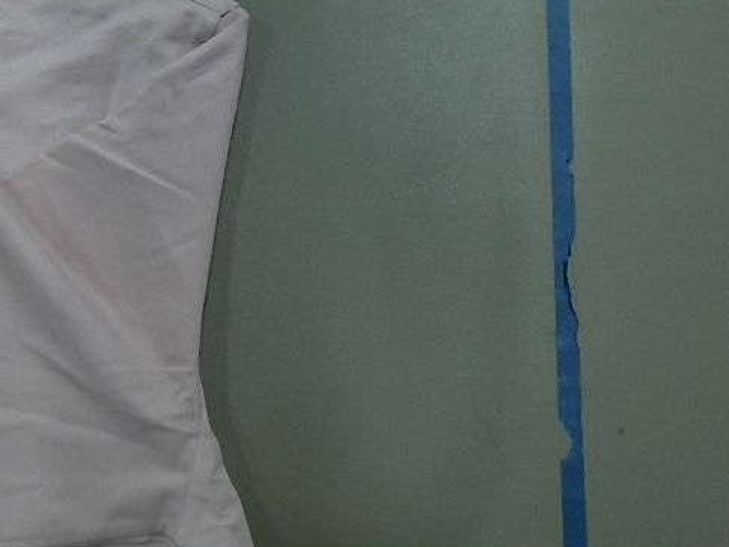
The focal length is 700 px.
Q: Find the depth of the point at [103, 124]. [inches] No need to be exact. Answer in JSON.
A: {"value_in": 13}
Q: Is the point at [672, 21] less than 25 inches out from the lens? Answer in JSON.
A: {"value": true}
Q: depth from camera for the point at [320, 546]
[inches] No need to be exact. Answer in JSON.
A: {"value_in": 12}
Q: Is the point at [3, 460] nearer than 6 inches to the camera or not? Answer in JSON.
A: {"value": false}
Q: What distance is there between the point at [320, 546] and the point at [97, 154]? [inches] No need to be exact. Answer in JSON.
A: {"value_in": 8}
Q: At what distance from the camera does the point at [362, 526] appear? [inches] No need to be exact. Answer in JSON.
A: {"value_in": 12}
